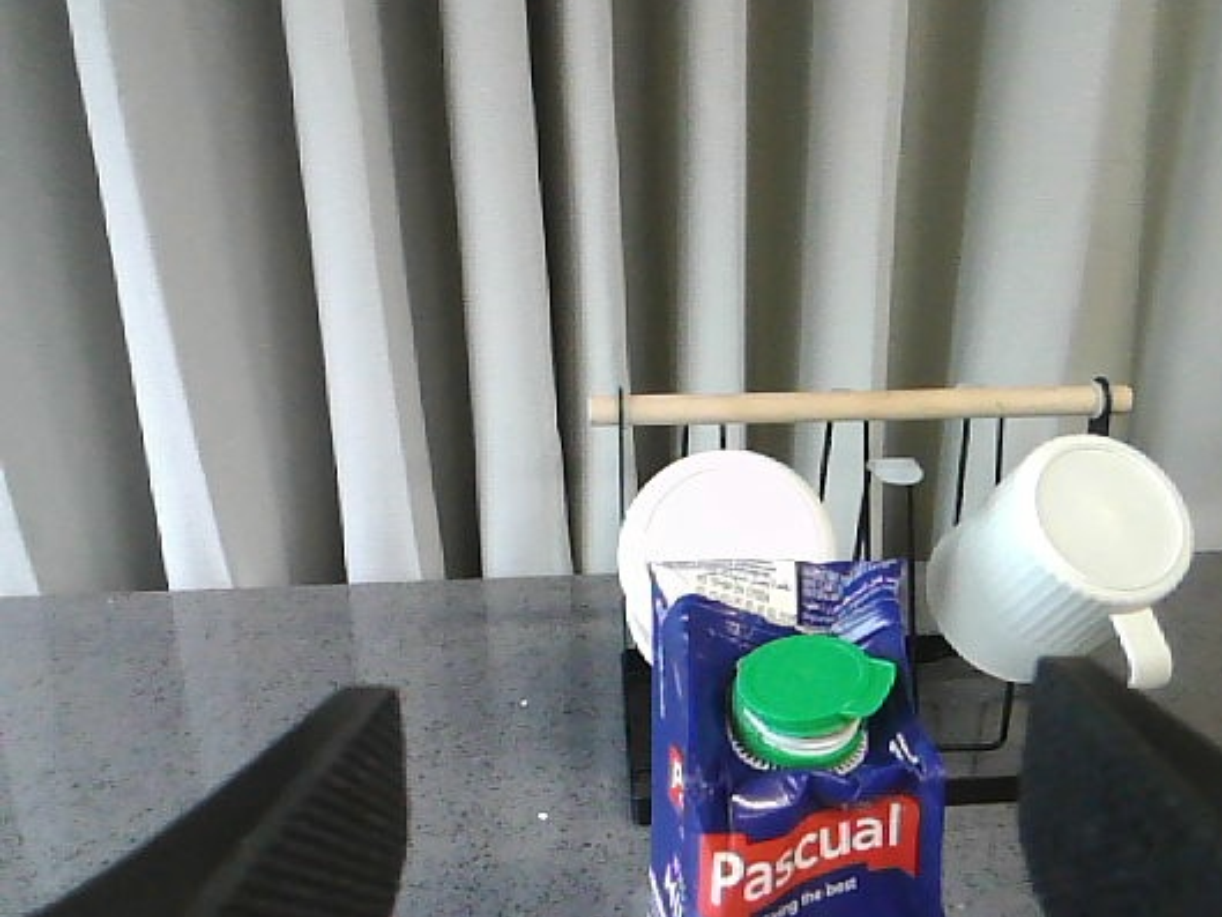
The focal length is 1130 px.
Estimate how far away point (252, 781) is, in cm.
8.7
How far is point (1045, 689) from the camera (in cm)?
10.6
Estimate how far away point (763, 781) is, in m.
0.237
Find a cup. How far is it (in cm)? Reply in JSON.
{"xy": [1059, 567], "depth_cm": 43.3}
